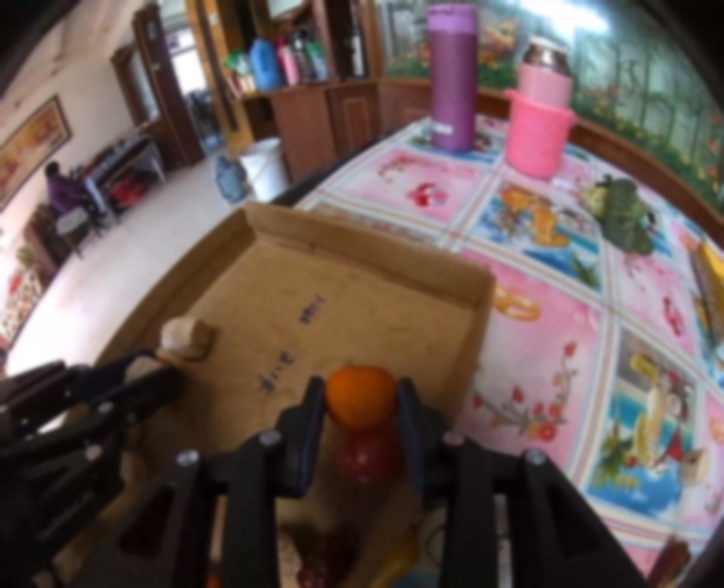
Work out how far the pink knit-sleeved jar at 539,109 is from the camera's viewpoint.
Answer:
193 millimetres
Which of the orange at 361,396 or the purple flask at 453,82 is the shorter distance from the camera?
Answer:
the orange
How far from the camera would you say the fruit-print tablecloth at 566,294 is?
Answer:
165 millimetres
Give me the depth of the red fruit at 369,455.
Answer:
103 millimetres
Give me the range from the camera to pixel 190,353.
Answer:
152 millimetres
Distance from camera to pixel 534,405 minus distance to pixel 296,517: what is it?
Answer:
22 millimetres
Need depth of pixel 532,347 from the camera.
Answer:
148 millimetres
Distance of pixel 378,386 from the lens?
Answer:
107 millimetres
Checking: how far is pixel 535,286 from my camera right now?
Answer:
173 millimetres
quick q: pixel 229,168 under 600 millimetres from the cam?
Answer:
no
